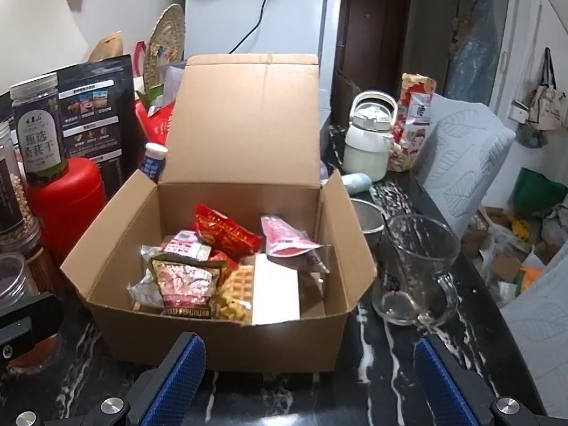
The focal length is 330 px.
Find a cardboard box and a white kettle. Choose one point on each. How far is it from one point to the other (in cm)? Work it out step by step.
Cardboard box: at (243, 154), depth ≈ 44.9 cm
White kettle: at (372, 111), depth ≈ 63.2 cm
Offset in the image plane ≈ 26.5 cm
Depth offset = 63.2 - 44.9 = 18.3 cm
Distance = √(offset in the image plane² + depth offset²) = √(26.5² + 18.3²) = 32.2 cm
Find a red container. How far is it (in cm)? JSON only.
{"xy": [67, 205], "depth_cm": 29.5}
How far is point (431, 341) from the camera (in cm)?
11.3
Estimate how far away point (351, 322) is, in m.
0.38
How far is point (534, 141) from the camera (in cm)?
169.4
